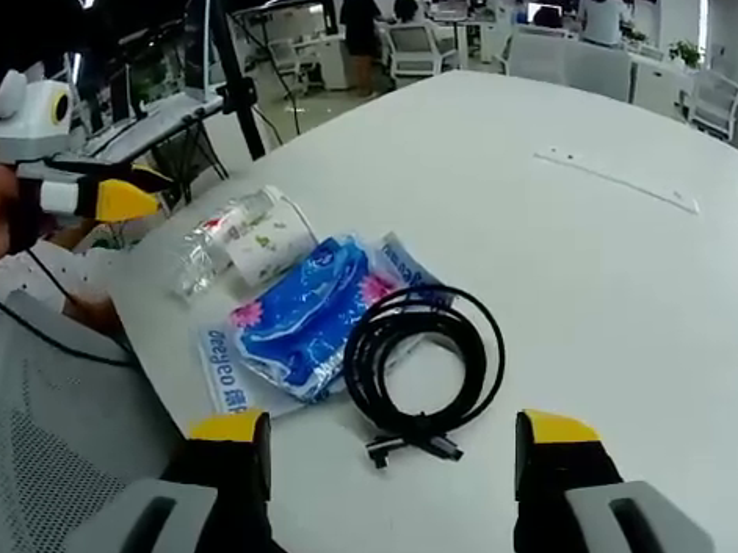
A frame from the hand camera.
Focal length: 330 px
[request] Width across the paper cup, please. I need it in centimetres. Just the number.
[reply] 5.2
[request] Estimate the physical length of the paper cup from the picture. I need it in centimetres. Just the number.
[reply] 8.0
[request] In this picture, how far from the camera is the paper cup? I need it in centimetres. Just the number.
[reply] 30.1
